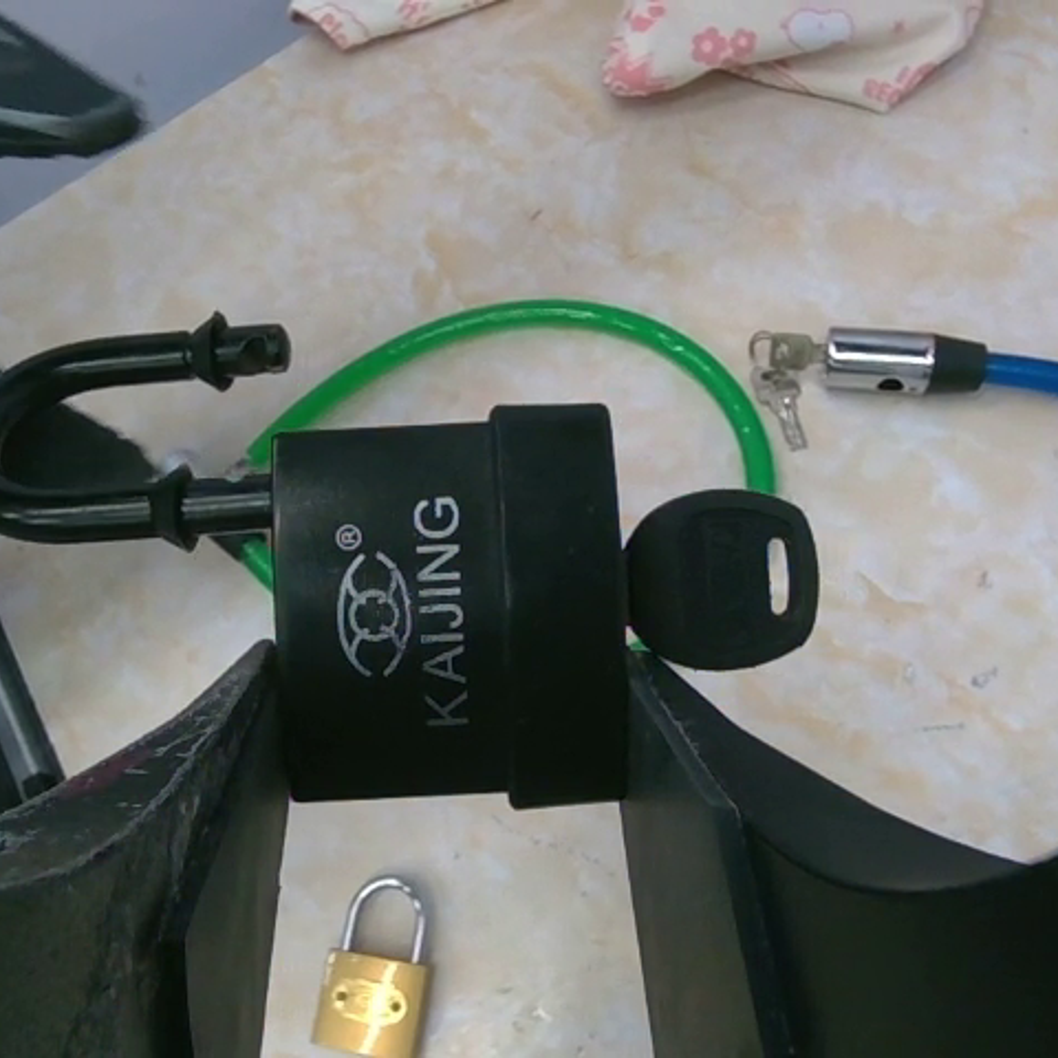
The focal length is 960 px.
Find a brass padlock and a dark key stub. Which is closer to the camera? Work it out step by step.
Brass padlock: pixel (369, 1015), depth: about 32.1 cm
Dark key stub: pixel (706, 622), depth: about 13.1 cm
Depths: 13.1 < 32.1
Closer: dark key stub
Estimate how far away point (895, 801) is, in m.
0.329
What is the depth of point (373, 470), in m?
0.127
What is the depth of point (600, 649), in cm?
12.7
